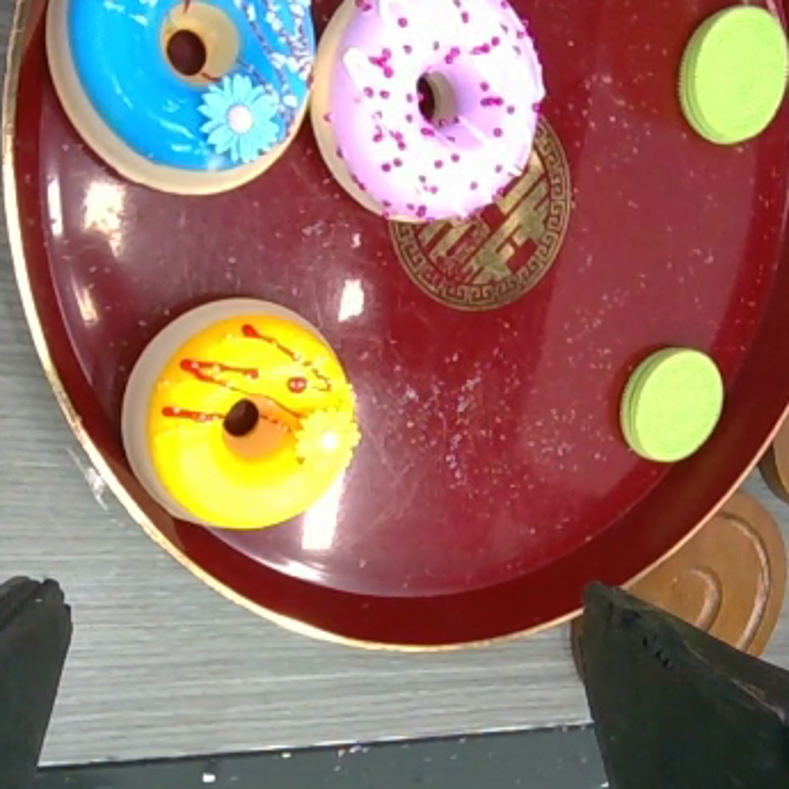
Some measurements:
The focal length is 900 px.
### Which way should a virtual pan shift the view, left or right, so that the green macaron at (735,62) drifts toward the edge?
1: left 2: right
1: left

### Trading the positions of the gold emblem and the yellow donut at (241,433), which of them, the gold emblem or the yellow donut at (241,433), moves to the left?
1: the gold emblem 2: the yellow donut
1: the gold emblem

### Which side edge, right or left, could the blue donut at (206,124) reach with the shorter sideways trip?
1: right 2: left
2: left

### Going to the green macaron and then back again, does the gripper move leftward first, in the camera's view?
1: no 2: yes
1: no

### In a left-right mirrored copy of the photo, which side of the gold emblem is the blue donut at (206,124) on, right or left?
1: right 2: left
1: right

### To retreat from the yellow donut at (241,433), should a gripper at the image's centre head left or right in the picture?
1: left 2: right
2: right

